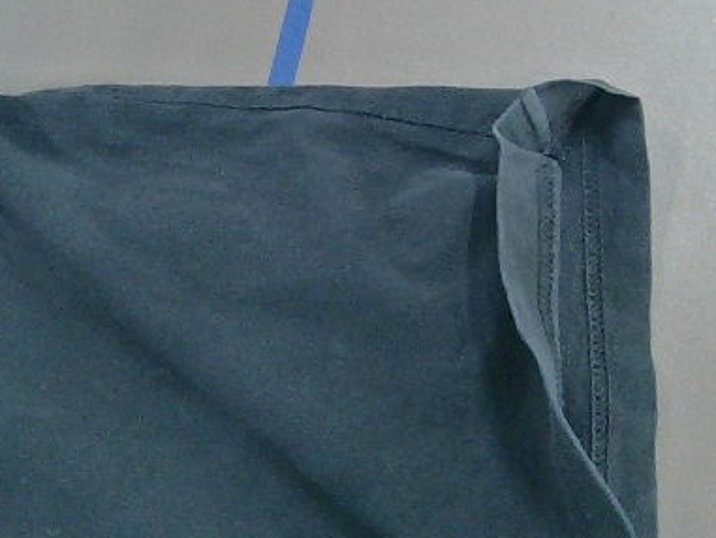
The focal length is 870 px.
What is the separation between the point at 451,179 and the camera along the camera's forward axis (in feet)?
0.97

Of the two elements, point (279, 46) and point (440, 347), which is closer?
point (440, 347)

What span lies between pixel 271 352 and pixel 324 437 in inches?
1.28

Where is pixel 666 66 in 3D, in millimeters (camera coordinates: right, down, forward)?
(105, -69, 299)

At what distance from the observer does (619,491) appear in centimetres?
26.5

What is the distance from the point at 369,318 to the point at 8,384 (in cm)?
12.4

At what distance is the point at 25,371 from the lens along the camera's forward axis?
294 mm

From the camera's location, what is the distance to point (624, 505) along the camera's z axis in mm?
263

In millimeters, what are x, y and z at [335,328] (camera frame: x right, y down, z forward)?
(-8, 19, 288)

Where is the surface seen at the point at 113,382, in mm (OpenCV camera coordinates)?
(-82, 38, 291)

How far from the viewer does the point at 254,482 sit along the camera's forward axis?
278mm

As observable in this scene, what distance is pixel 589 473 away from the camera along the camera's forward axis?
0.26 meters

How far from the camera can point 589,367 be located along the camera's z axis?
0.904ft

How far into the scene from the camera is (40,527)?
0.930ft

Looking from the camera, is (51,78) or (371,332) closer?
(371,332)

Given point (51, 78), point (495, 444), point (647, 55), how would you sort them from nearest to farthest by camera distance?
point (495, 444), point (647, 55), point (51, 78)

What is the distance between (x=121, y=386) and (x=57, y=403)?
2.2 centimetres

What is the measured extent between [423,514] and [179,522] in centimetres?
7.7

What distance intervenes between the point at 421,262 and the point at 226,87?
9.7 cm

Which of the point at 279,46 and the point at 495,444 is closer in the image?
the point at 495,444

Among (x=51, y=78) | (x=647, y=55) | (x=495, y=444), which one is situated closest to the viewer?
(x=495, y=444)

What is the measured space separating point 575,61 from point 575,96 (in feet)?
0.06

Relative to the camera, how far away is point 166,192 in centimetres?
30.5
